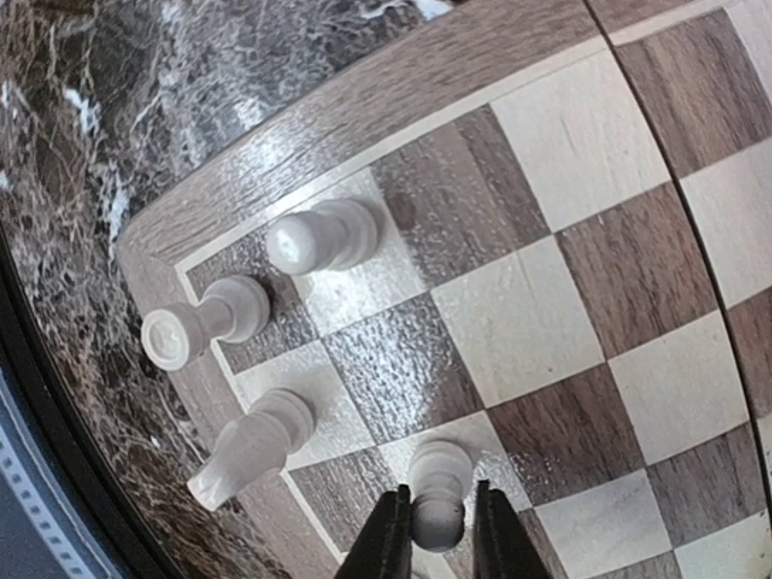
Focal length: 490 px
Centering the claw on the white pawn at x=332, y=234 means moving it 2.1 cm to the left and 5.4 cm up.
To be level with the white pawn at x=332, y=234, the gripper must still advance 2.0 cm.
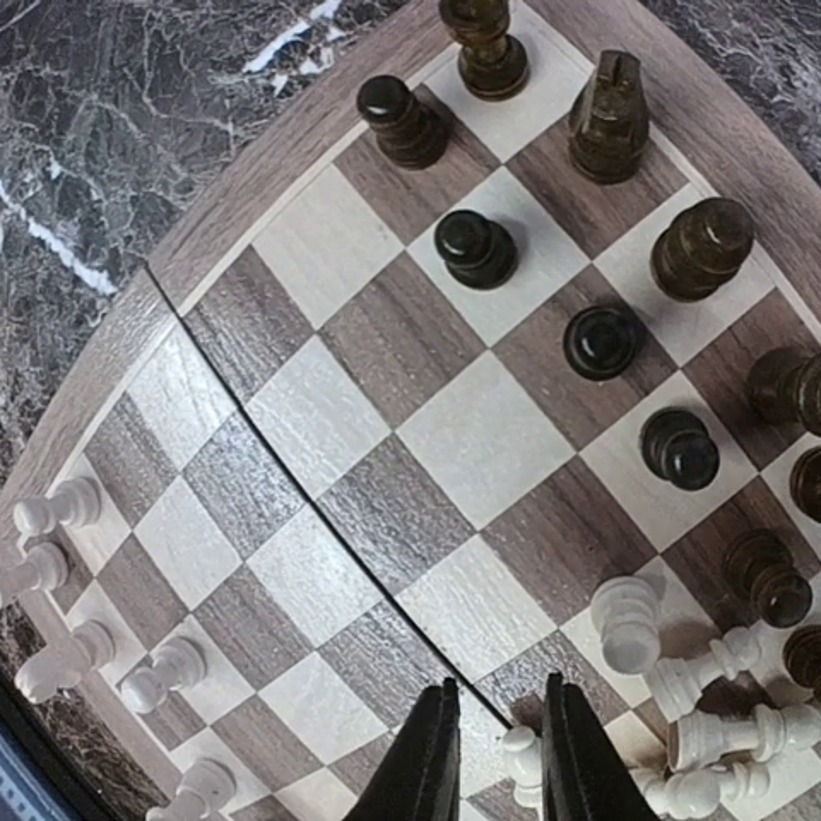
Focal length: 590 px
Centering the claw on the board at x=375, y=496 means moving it 3.0 cm to the left and 1.0 cm up.
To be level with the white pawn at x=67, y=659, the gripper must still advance 2.9 cm.
